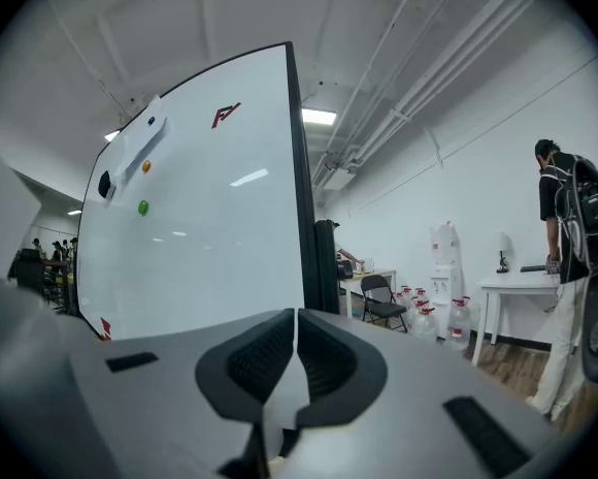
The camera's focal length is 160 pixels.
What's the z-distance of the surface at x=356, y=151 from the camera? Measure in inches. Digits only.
107.1

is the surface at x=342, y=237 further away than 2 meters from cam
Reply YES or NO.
YES.

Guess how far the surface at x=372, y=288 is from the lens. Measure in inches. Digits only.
82.8

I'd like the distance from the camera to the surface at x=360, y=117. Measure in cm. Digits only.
234.6

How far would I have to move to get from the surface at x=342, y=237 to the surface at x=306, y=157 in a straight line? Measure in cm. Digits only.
451.7

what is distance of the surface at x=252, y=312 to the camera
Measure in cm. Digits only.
18.9

